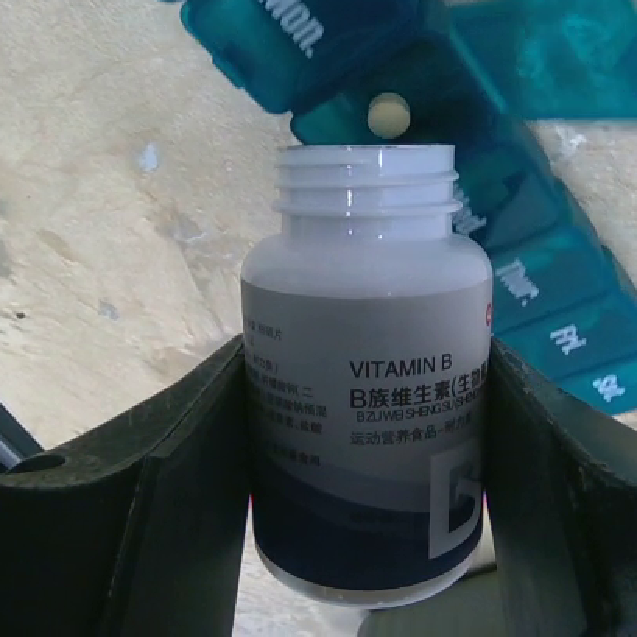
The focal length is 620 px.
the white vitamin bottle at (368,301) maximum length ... 8.5 cm
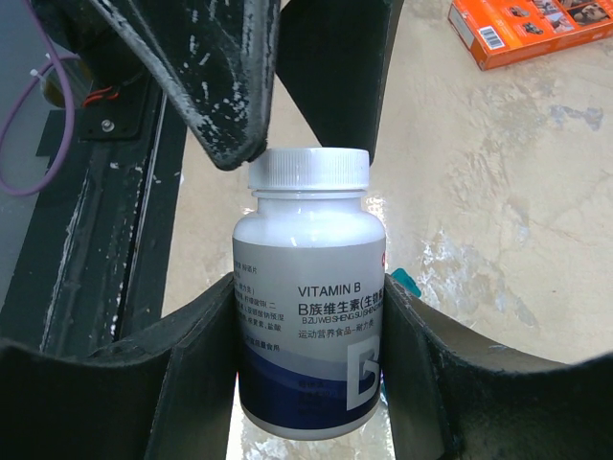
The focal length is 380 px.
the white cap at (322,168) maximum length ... 3.5 cm
